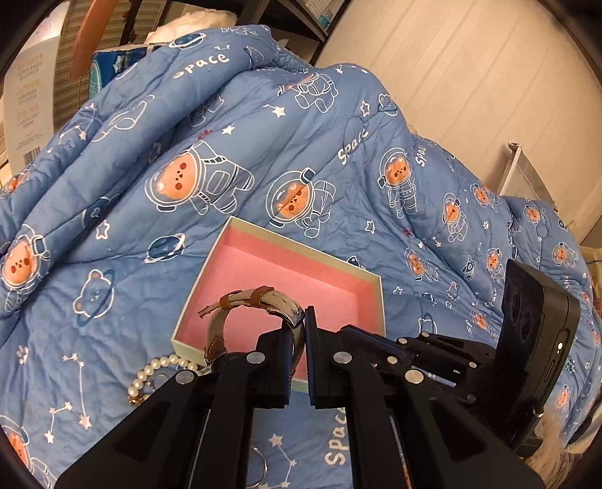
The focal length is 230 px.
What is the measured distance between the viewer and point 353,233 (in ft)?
1.189

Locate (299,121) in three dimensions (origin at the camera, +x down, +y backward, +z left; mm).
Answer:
(-147, -228, 1)

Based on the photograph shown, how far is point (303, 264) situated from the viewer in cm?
28.5

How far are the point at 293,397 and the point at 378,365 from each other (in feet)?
0.356

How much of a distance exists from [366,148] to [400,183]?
0.316 ft

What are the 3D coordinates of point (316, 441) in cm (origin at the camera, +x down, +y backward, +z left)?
(18.5, -17.0, -1.6)

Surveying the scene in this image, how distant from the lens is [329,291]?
0.986 feet

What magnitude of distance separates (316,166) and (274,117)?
0.088m

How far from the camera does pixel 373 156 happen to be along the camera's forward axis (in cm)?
32.7

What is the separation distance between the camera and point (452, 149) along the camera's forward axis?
988 mm

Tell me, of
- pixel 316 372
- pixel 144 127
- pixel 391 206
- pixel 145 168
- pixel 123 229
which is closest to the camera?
pixel 316 372

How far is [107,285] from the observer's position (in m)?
0.174

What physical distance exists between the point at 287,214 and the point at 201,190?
0.382 ft

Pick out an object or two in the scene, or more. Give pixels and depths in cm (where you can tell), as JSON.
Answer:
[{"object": "open box", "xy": [301, 246], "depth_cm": 26.3}, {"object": "rumpled blue space-bear quilt", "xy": [263, 151], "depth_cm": 22.4}, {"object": "metal ring", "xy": [265, 466]}, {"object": "wristwatch", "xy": [241, 301], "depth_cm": 11.3}, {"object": "pearl bracelet", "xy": [158, 371]}]

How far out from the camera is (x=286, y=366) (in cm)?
7.8

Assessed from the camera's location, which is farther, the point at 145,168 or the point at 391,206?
the point at 391,206

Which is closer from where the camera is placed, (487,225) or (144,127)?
(144,127)

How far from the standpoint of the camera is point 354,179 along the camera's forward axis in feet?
1.097
